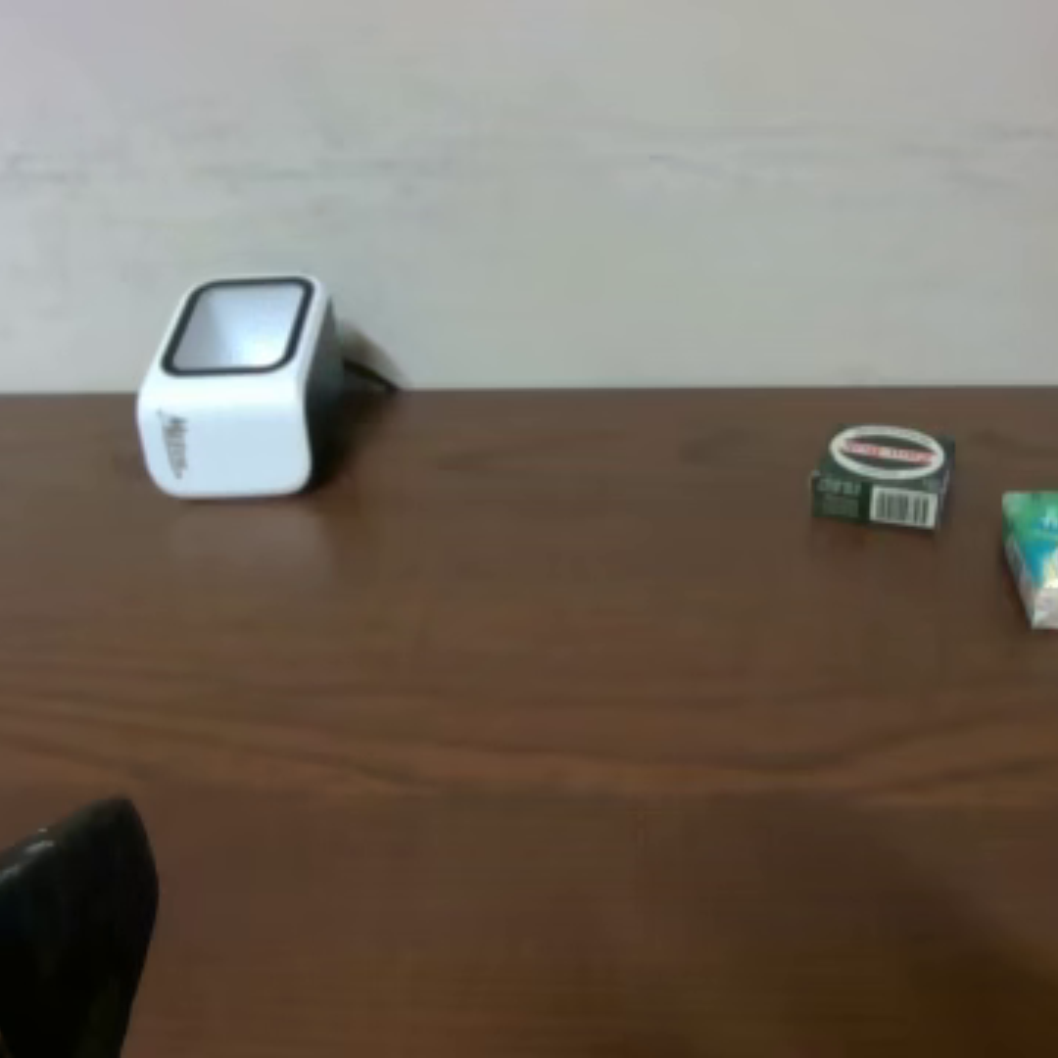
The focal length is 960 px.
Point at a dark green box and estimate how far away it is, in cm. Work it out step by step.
Position in the image: (877, 483)
Endpoints: (819, 467), (947, 482)
Size in the image = sqrt((947 - 819)**2 + (482 - 467)**2) = 129 px
True size ~ 6.0 cm
Distance = focal length * true size / size in the image = 960 * 6.0 / 129 = 44.7 cm
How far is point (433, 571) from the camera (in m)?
0.443
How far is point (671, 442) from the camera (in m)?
0.548
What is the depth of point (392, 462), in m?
0.539
